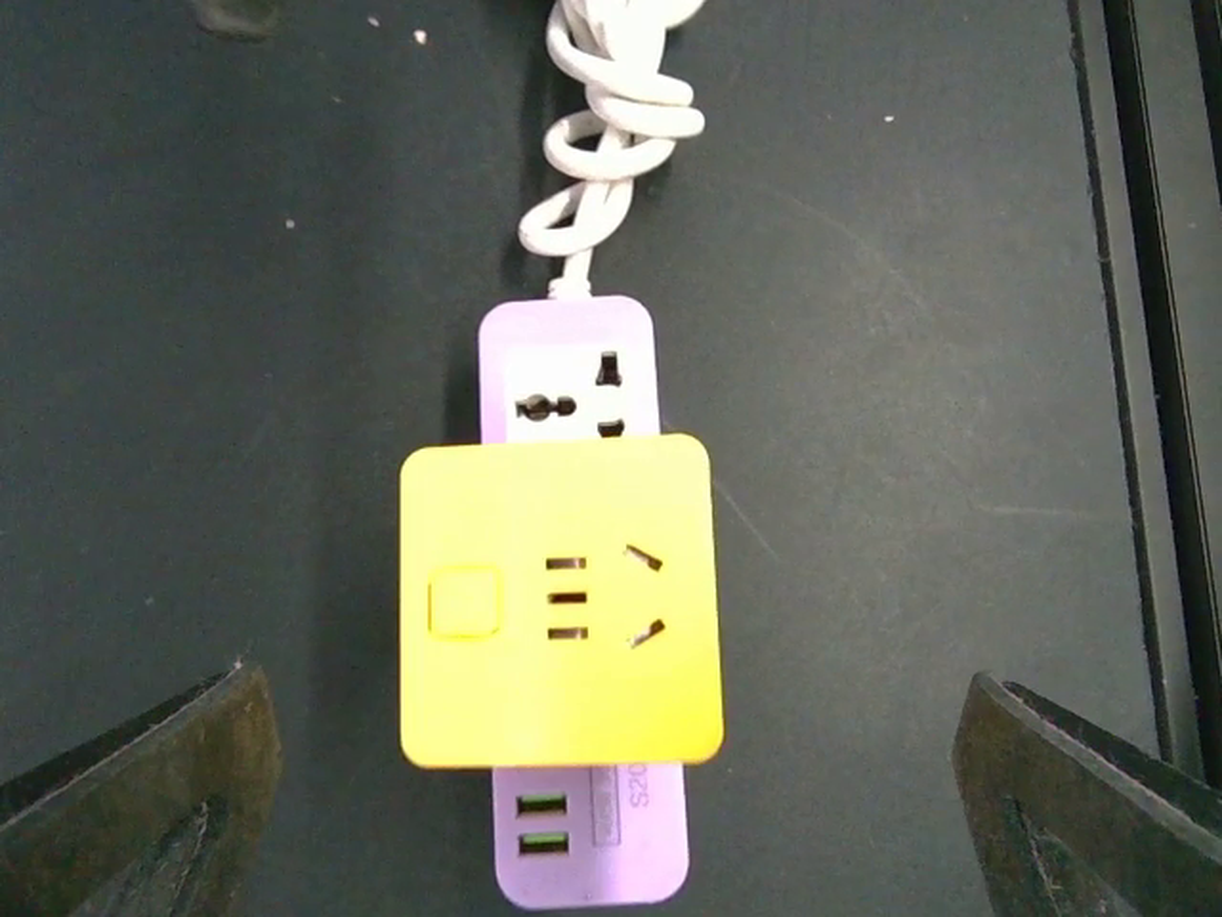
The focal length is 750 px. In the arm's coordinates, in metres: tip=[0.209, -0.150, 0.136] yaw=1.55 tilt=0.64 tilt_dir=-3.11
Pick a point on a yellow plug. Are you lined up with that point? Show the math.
Yellow plug: pixel (558, 602)
Going straight down, the gripper lands at: (626, 691)
Error right in the image ~ -0.013 m
Error up in the image ~ 0.016 m
Image right, in the arm's axes = (cos(yaw), sin(yaw)) = (cos(1.55), sin(1.55)) = (0.021, 1.000)
Image up, in the arm's axes = (-sin(yaw), cos(yaw)) = (-1.000, 0.021)
Move = error right * image right + error up * image up = -0.013 * (0.021, 1.000) + 0.016 * (-1.000, 0.021) = (-0.016, -0.013) m
New position = tip + move = (0.209, -0.150) + (-0.016, -0.013) = (0.193, -0.163) m
Distance to move = sqrt((-0.016)**2 + (-0.013)**2) = 0.021 m
Lined up (within 0.02 m)? 0.021 >= 0.02, so no
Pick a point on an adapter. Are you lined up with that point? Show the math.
Adapter: pixel (583, 835)
Going straight down, the gripper lands at: (626, 691)
Error right in the image ~ -0.013 m
Error up in the image ~ -0.041 m
Image right, in the arm's axes = (cos(yaw), sin(yaw)) = (cos(1.55), sin(1.55)) = (0.021, 1.000)
Image up, in the arm's axes = (-sin(yaw), cos(yaw)) = (-1.000, 0.021)
Move = error right * image right + error up * image up = -0.013 * (0.021, 1.000) + (-0.041) * (-1.000, 0.021) = (0.041, -0.014) m
New position = tip + move = (0.209, -0.150) + (0.041, -0.014) = (0.250, -0.164) m
Distance to move = sqrt(0.041**2 + (-0.014)**2) = 0.043 m
Lined up (within 0.02 m)? 0.043 >= 0.02, so no
